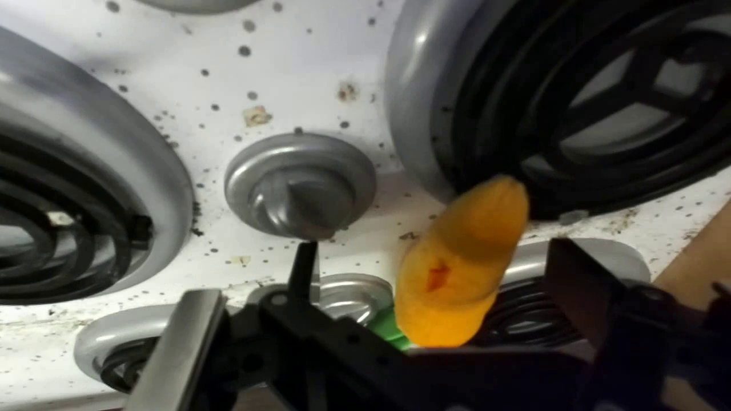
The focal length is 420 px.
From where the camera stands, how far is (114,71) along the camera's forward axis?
109 mm

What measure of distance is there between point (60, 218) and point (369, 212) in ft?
0.34

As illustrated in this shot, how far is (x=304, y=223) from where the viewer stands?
14.5cm

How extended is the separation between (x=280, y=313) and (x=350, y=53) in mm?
69

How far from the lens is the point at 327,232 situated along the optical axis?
0.500 feet

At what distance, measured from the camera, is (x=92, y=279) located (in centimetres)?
16.1

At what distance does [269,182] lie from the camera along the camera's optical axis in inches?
5.38

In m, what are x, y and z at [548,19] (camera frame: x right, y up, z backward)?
(0.043, 0.045, -0.099)

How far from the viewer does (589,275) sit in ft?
0.41

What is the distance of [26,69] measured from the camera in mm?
102

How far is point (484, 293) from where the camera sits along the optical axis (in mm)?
146

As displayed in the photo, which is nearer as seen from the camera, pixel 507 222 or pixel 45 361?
pixel 507 222

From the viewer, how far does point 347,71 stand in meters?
0.12

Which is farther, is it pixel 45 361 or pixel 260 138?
pixel 45 361

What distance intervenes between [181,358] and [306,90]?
0.247ft

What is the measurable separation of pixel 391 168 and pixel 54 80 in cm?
9.8

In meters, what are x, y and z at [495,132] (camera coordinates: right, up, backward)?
(0.039, 0.022, -0.125)

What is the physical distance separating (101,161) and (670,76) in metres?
0.17

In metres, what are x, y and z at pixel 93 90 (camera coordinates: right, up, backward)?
(-0.073, 0.031, -0.112)

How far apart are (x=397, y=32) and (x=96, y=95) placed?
8.2 centimetres

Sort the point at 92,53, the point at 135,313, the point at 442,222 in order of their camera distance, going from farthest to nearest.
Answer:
the point at 135,313 → the point at 442,222 → the point at 92,53

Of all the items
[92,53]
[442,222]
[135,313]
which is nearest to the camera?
[92,53]
